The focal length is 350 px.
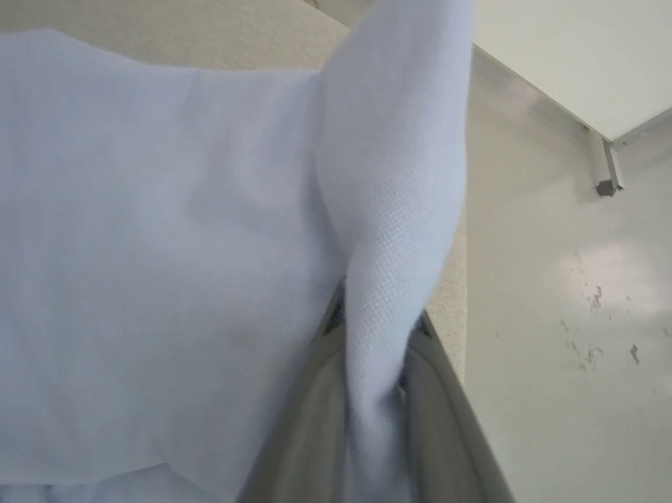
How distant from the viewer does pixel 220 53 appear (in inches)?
9.60

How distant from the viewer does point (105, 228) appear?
126mm

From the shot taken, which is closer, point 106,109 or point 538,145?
point 106,109

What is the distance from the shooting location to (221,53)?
245 mm

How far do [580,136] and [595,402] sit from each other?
0.95 metres

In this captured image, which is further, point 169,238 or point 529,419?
point 529,419

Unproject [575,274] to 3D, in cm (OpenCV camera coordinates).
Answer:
(67.4, 6.6, 94.2)

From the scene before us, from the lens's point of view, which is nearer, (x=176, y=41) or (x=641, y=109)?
(x=176, y=41)

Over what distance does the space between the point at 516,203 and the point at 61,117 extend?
1016 millimetres

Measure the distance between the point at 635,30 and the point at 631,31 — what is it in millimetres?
12

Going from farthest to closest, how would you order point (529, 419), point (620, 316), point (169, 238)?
1. point (620, 316)
2. point (529, 419)
3. point (169, 238)

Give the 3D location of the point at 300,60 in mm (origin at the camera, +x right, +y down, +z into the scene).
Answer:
(-27, -150, 277)

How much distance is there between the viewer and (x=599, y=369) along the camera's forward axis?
0.85 metres

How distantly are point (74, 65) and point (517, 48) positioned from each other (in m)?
1.12

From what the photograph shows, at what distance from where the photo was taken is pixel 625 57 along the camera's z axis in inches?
35.89

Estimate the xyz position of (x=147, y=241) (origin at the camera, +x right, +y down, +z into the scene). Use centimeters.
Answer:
(-6.3, -0.3, 12.2)

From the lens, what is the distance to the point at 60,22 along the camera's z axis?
0.657 ft

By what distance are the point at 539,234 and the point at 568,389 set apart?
40.7cm

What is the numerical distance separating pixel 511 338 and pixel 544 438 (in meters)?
0.21

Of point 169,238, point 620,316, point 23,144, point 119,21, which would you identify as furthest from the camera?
point 620,316

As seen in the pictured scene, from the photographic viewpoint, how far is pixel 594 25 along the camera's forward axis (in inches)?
33.30

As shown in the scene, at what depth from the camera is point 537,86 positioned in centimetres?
104.2

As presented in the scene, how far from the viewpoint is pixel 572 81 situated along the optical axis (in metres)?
1.01
